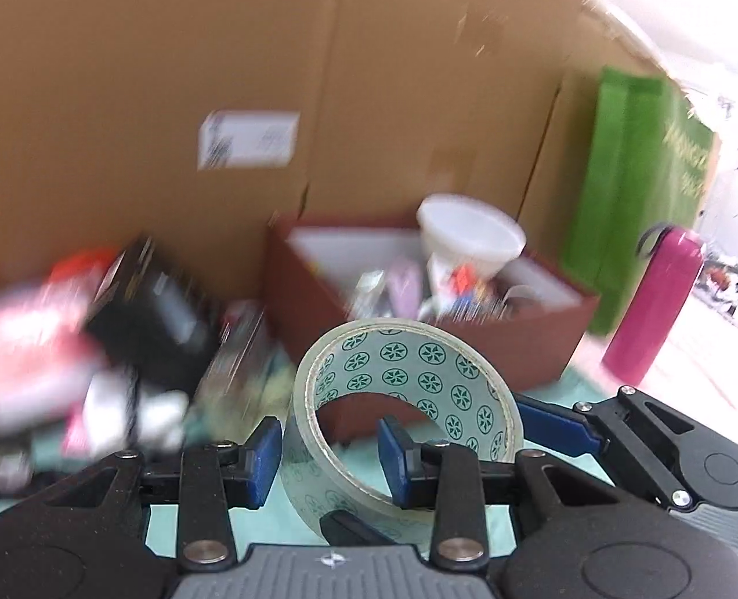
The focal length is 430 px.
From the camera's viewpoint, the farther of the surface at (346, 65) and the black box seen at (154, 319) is the surface at (346, 65).
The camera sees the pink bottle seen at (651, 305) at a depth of 433 mm.
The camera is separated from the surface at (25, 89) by 213 mm.
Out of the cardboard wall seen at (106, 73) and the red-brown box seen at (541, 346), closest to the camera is the cardboard wall.
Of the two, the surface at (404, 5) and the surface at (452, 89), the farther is the surface at (452, 89).
